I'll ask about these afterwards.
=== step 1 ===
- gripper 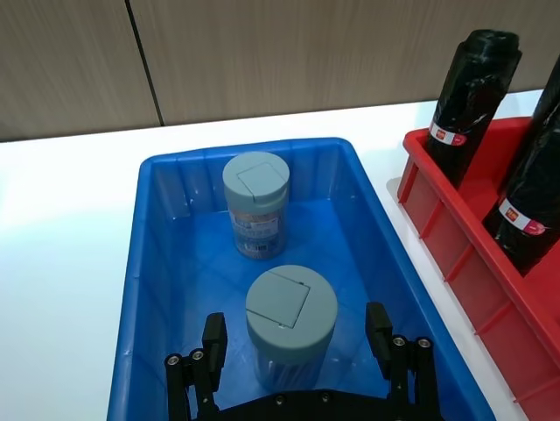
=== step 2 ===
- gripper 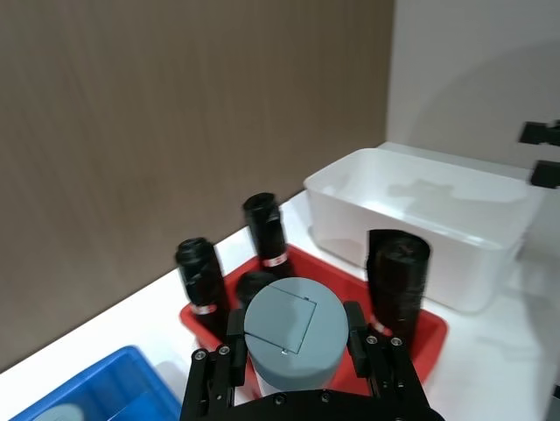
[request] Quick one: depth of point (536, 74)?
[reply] Point (536, 74) is at a depth of 0.664 metres.
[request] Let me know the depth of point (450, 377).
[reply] Measured from the camera, point (450, 377) is 0.371 metres away.
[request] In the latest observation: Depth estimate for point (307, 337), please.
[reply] Point (307, 337) lies at roughly 0.164 metres from the camera.
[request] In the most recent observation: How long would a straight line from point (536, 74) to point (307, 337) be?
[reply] The 3D distance between point (536, 74) and point (307, 337) comes to 0.766 metres.
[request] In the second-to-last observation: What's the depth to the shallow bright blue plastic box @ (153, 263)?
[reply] The shallow bright blue plastic box @ (153, 263) appears at a camera distance of 0.232 metres.
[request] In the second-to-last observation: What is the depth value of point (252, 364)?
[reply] The photo places point (252, 364) at a depth of 0.234 metres.
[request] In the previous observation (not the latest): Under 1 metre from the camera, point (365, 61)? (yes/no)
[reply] Yes.
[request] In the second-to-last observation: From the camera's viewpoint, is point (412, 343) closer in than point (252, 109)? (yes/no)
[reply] Yes.
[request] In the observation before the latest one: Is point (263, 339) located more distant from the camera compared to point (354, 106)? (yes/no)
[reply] No.
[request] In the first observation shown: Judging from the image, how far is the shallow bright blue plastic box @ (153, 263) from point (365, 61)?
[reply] The Euclidean distance from the shallow bright blue plastic box @ (153, 263) to point (365, 61) measures 0.350 metres.
